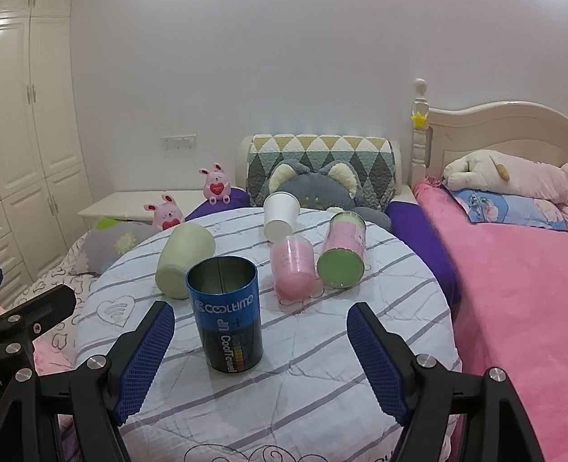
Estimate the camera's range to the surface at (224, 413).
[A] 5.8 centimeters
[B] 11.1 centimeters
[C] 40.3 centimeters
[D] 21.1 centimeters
[D]
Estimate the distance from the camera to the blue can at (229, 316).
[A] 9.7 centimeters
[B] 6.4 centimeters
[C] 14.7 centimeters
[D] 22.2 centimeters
[D]
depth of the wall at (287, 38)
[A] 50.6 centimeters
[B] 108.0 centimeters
[B]
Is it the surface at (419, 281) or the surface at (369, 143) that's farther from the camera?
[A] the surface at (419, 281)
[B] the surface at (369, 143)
[B]
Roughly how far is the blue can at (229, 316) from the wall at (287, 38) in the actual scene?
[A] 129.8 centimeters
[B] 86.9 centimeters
[A]
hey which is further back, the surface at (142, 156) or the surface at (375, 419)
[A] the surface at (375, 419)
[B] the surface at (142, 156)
[B]
